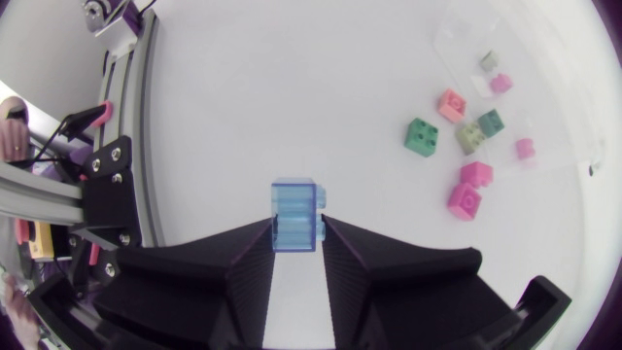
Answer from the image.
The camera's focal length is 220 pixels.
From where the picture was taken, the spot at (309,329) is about 17.8 centimetres away.
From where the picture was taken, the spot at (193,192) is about 21.4 centimetres away.
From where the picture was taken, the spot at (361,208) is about 21.1 centimetres away.
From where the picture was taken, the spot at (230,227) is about 20.6 centimetres away.
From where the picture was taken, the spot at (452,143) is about 22.9 centimetres away.
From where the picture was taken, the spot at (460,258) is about 3.9 centimetres away.
